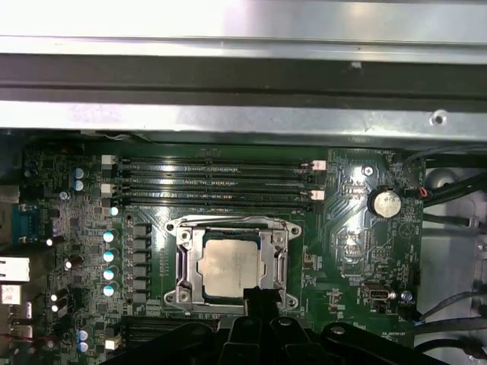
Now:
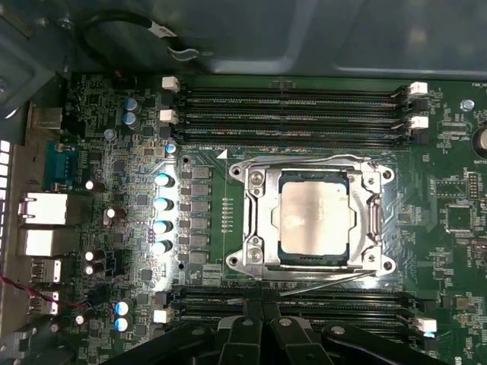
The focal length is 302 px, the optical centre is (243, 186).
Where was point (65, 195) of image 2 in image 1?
[27, 259]
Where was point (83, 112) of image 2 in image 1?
[41, 175]
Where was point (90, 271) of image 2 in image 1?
[55, 309]
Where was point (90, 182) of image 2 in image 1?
[49, 240]
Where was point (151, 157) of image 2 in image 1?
[100, 215]
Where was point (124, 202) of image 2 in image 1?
[81, 251]
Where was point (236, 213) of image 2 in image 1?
[171, 261]
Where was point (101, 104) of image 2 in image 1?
[55, 169]
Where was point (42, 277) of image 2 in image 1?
[18, 315]
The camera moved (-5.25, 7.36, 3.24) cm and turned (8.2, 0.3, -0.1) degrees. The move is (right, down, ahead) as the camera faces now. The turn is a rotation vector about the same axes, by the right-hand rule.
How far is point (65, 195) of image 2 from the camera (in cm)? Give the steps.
In image 1: (27, 259)
Lens distortion: small
Without the rotation = (27, 259) rotated by (-8.2, -0.3, 0.1) degrees = (14, 307)
Disparity in y = 307 − 195 = 112 px
Pixels from centre = 307 − 186 = 121 px
Depth = (focal length × move down − pixels from centre × move ahead) / disparity = (302 × 7.36 − 121 × 3.24) / 112 = (2222.72 − 392.04) / 112 = 1830.68 / 112 = 16.3 cm
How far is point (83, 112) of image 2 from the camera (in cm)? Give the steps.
In image 1: (41, 175)
Lens distortion: small
Without the rotation = (41, 175) rotated by (-8.2, -0.3, 0.1) degrees = (38, 218)
Disparity in y = 218 − 112 = 106 px
Pixels from centre = 218 − 186 = 32 px
Depth = (focal length × move down − pixels from centre × move ahead) / disparity = (302 × 7.36 − 32 × 3.24) / 106 = (2222.72 − 103.68) / 106 = 2119.04 / 106 = 20.0 cm
